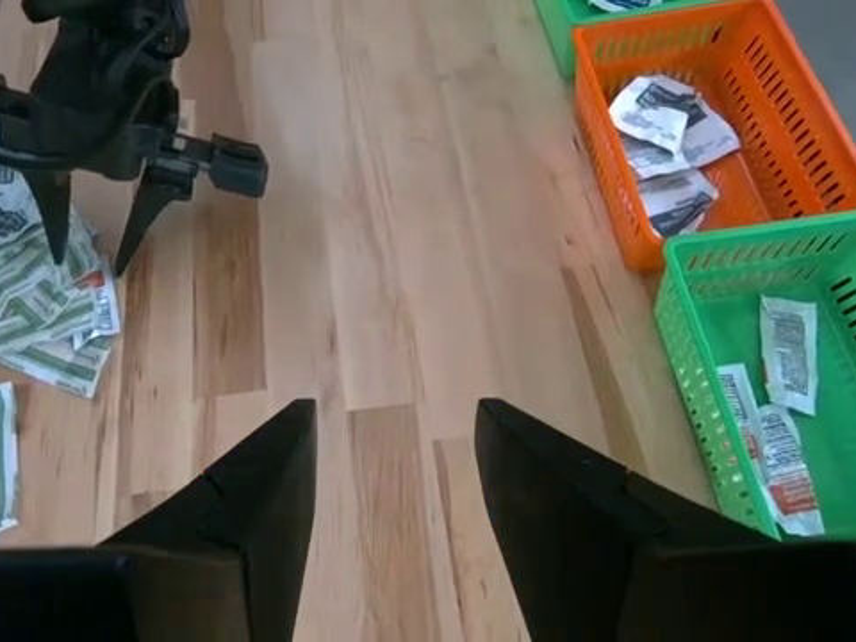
### What's the grasp width for the white packet located at column 789, row 318 in millimetres?
27 mm

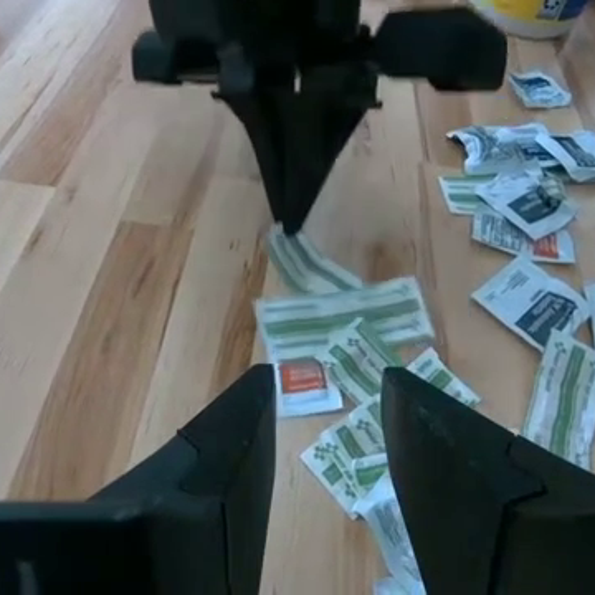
### What's the grasp width for the small white packet located at column 537, row 306 in millimetres?
49 mm

